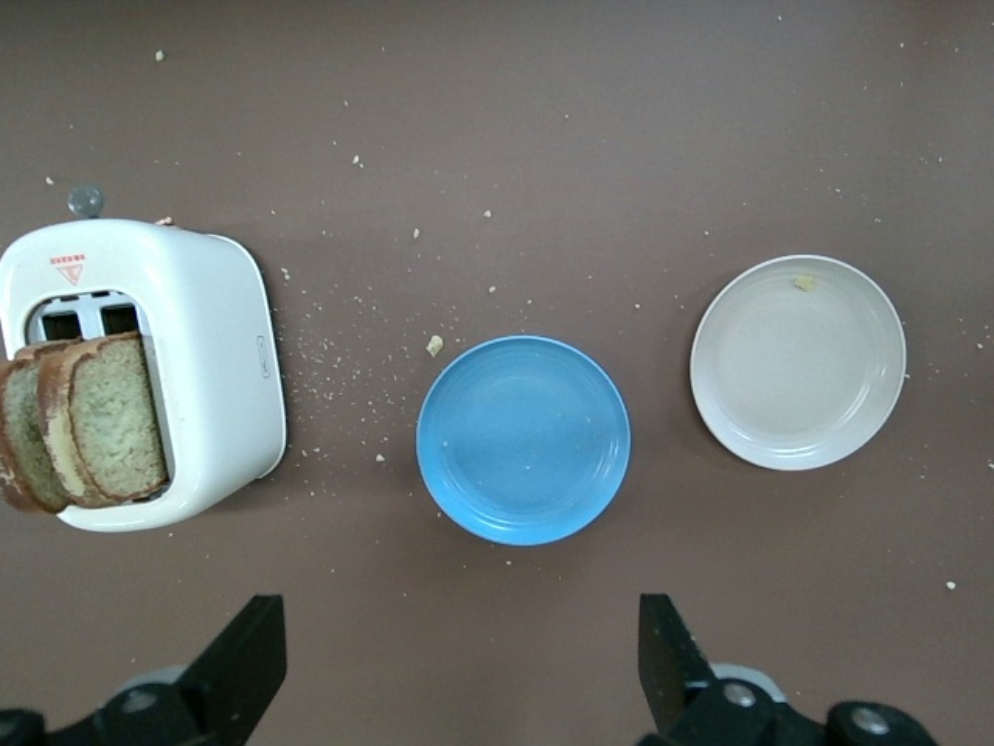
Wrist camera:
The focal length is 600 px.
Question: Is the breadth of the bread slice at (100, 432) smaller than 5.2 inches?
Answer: Yes

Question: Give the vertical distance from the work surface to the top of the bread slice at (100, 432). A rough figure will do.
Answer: 9 inches

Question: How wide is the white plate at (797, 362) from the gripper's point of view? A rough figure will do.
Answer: 8 inches

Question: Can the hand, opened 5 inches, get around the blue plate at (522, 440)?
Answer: No

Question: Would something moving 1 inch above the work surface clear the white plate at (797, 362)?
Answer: Yes

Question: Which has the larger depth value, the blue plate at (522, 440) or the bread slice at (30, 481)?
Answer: The blue plate

